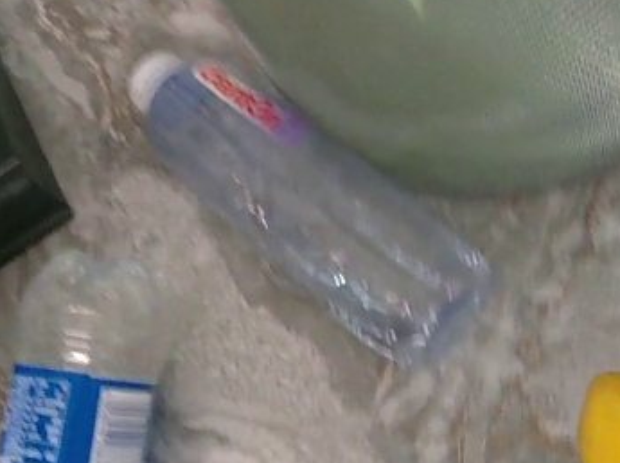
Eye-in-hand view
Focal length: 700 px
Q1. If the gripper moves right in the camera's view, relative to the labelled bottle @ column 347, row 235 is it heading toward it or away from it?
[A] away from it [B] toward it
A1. B

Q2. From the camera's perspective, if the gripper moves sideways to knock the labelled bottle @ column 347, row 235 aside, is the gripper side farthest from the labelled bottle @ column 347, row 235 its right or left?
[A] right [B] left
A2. B

